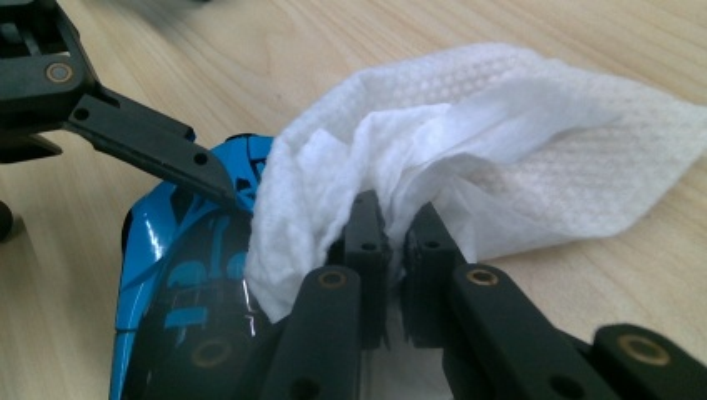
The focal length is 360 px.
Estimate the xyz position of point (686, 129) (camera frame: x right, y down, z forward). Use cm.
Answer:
(8.3, -1.7, 8.9)

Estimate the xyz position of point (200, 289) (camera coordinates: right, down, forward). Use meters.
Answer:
(-0.040, 0.024, 0.095)

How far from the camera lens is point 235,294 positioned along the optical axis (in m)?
0.091

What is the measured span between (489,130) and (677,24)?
0.270 feet

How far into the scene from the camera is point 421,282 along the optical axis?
0.219ft

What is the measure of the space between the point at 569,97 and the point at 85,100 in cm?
11.7

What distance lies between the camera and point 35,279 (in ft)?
0.493

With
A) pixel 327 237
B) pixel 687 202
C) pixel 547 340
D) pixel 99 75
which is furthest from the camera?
pixel 99 75

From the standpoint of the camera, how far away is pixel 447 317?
67 mm

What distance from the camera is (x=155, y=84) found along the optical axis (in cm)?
17.3

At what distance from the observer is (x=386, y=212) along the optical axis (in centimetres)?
8.2

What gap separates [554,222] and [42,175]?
0.216 m

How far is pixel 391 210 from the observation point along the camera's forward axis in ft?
0.267

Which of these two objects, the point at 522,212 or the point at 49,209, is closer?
the point at 522,212

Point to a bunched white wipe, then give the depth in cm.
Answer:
(501,125), 8.9 cm

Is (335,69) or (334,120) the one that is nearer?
(334,120)

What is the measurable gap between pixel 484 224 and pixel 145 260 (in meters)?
0.095

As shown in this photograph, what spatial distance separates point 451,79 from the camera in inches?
3.80
